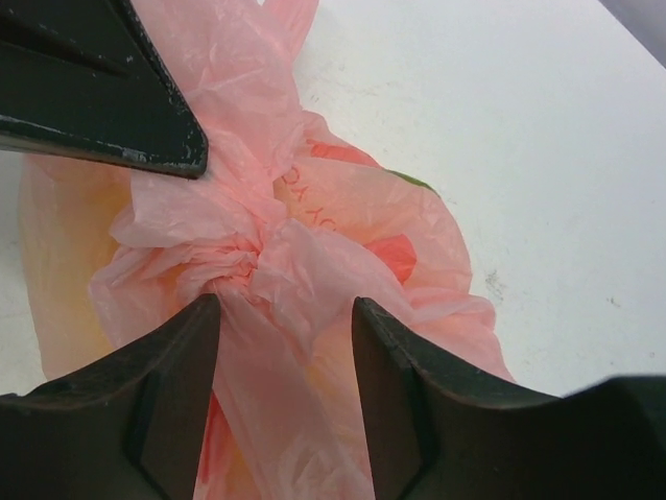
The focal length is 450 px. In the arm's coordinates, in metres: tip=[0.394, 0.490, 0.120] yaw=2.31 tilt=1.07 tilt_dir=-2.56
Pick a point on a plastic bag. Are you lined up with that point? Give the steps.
Plastic bag: at (301, 231)
Where the gripper would land, going straight down: (283, 304)
Offset right in the picture ≈ 0.005 m
Offset up in the picture ≈ 0.024 m
Picture right, in the arm's axes = (cos(yaw), sin(yaw)) = (cos(2.31), sin(2.31)) = (-0.674, 0.739)
Picture up, in the arm's axes = (-sin(yaw), cos(yaw)) = (-0.739, -0.674)
Move = offset right * picture right + offset up * picture up = 0.005 * (-0.674, 0.739) + 0.024 * (-0.739, -0.674) = (-0.021, -0.012) m
Goal = tip + move = (0.394, 0.490) + (-0.021, -0.012) = (0.373, 0.478) m
Distance to move = sqrt((-0.021)^2 + (-0.012)^2) = 0.024 m
Lined up (within 0.02 m)? 0.024 >= 0.02, so no
